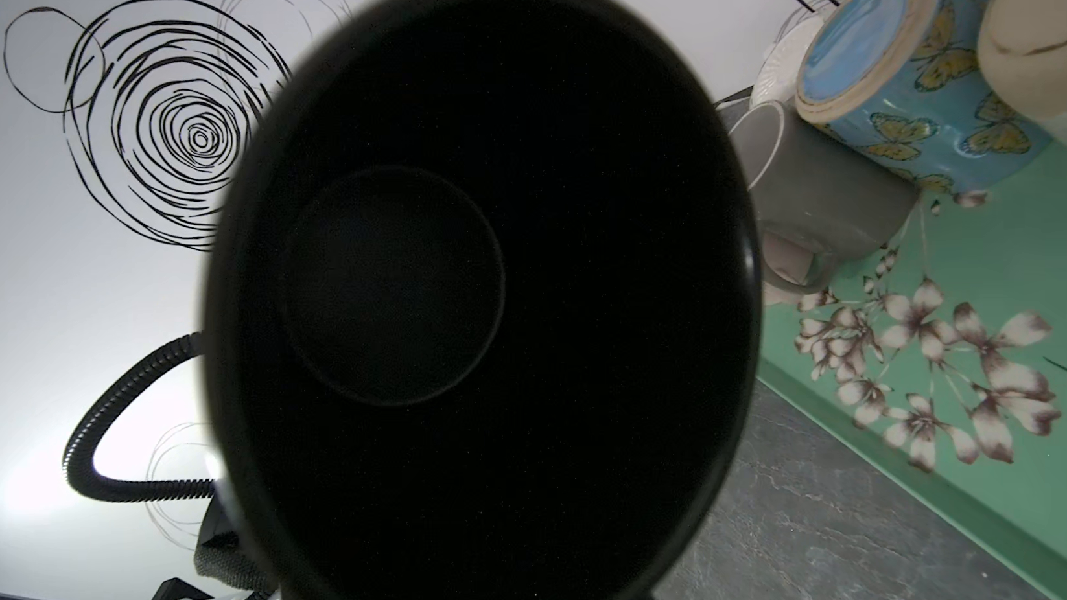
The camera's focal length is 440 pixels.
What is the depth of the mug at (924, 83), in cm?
25.0
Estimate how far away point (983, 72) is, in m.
0.21
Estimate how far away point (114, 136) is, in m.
0.59
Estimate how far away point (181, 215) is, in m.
0.62
